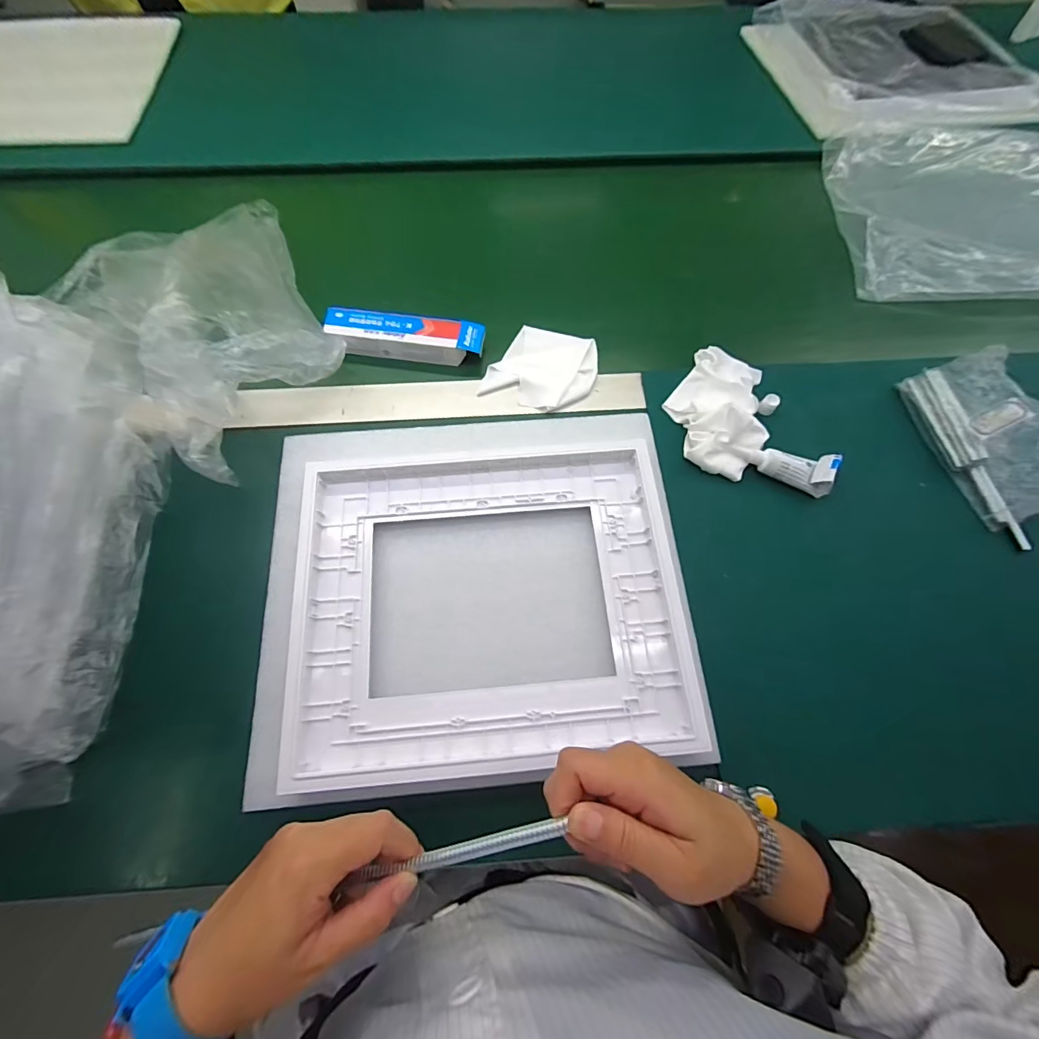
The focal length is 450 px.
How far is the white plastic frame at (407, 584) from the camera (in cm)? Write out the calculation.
Opposite edges: (281, 720), (713, 720)
Real size ≈ 37.4 cm
Size in the image = 713 - 281 = 432 px
Distance = focal length * real size / size in the image = 450 * 37.4 / 432 = 39.0 cm
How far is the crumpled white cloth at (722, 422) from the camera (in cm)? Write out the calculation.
Opposite edges: (751, 367), (690, 462)
Real size ≈ 11.9 cm
Size in the image = sqrt((751 - 690)^2 + (462 - 367)^2) = 113 px
Distance = focal length * real size / size in the image = 450 * 11.9 / 113 = 47.4 cm
